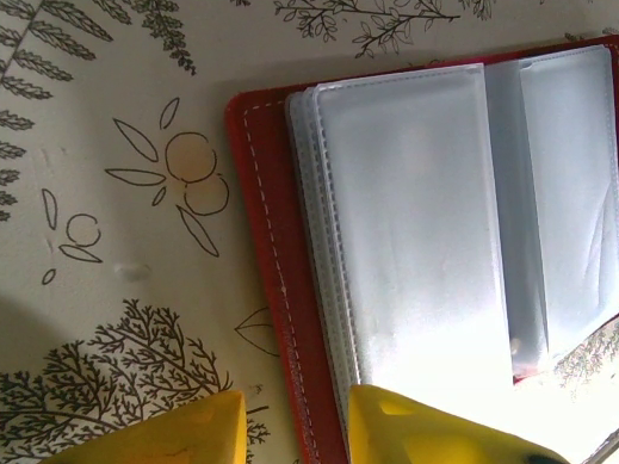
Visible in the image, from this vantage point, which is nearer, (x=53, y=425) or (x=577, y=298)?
(x=53, y=425)

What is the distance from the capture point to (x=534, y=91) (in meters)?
0.14

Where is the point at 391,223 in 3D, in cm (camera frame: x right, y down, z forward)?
(1.8, -0.2, 10.4)

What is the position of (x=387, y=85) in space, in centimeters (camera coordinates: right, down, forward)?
(1.6, -3.1, 10.1)

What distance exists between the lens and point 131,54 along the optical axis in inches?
3.33

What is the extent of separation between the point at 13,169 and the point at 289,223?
0.165 feet

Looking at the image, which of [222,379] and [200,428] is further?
[222,379]

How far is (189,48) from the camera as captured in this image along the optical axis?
0.09 m

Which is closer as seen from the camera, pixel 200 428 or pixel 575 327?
pixel 200 428

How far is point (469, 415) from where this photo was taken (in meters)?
0.12

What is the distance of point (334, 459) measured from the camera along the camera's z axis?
0.355 feet

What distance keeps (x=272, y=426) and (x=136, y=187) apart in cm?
6.2

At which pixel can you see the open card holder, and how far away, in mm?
(416, 228), 108 mm

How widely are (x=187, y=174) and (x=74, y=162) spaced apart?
0.02 m

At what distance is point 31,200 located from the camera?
0.251 feet

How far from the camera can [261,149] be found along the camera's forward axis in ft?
0.30

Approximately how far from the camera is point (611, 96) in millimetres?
166

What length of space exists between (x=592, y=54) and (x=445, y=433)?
0.14m
